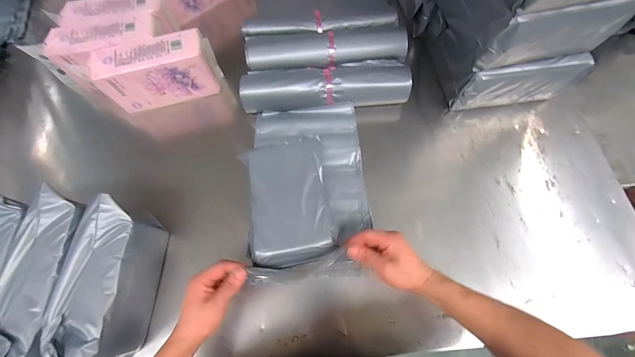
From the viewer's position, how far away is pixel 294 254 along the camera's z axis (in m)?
0.441

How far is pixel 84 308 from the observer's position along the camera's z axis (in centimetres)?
40.2

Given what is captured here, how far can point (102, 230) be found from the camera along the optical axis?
444 mm

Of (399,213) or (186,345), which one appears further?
(399,213)

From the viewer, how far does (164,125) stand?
79.9cm

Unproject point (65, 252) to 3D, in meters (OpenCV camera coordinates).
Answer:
(-0.407, 0.120, 0.438)

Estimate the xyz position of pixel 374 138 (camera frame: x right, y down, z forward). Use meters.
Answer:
(0.203, -0.143, 0.965)

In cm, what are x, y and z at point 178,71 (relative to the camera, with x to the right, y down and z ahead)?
(-32.5, -25.1, 63.5)

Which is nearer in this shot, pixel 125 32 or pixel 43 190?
pixel 43 190

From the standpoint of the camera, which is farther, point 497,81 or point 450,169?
point 450,169

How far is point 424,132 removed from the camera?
848 mm

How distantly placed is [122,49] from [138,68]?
0.079 metres

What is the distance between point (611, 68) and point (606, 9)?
2.354ft

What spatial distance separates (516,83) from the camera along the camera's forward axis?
608mm

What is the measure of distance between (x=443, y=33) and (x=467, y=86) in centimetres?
17.0

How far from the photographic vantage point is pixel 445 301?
376 millimetres

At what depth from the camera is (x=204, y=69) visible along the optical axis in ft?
2.180

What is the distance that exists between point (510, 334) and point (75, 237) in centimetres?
64.7

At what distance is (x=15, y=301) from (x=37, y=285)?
3.0cm

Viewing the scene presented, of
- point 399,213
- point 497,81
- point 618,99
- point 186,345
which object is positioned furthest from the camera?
point 618,99

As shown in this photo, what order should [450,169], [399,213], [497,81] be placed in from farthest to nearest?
[399,213], [450,169], [497,81]

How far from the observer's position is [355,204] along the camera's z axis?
59.1cm

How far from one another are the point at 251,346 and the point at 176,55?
685mm
